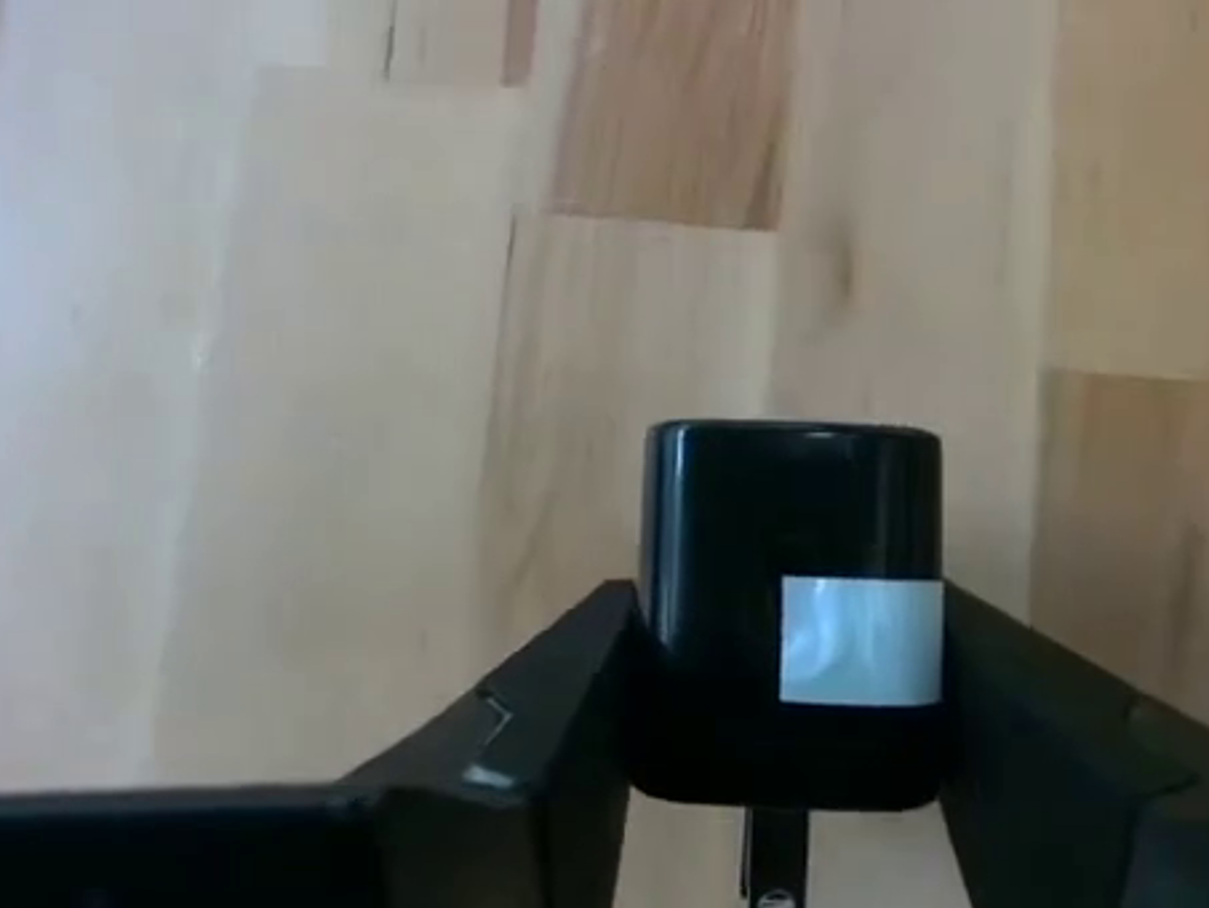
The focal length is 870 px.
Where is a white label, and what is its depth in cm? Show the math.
Pixel: (860, 626)
Endpoints: (784, 640), (941, 644)
Span in the image = sqrt((941 - 784)^2 + (644 - 640)^2) = 157 px
Physical span: about 1.6 cm
Distance from the camera = focal length * physical span / span in the image = 870 * 1.6 / 157 = 8.9 cm
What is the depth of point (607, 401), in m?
0.142
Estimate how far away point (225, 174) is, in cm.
14.5
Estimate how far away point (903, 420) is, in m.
0.142
